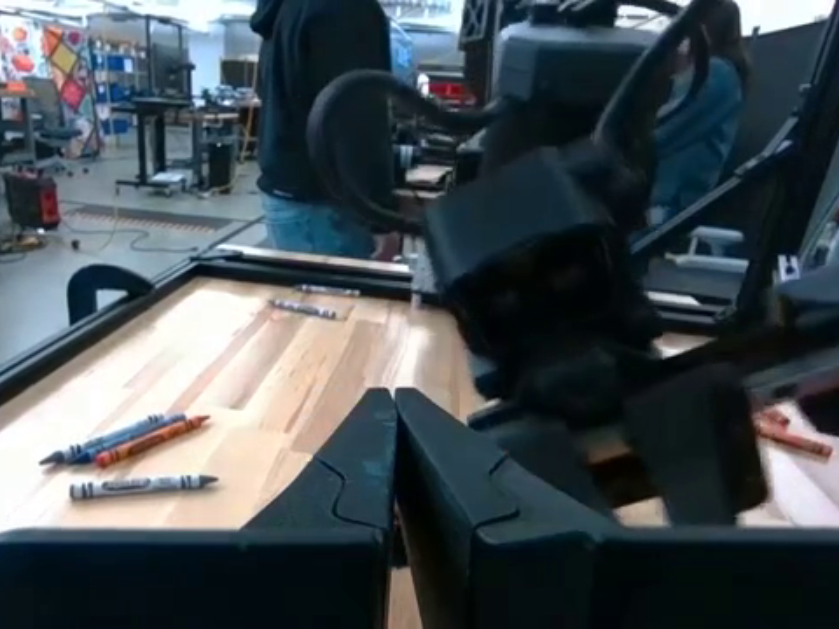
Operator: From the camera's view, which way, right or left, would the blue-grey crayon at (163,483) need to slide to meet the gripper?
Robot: right
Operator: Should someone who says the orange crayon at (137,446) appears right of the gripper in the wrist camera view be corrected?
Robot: yes
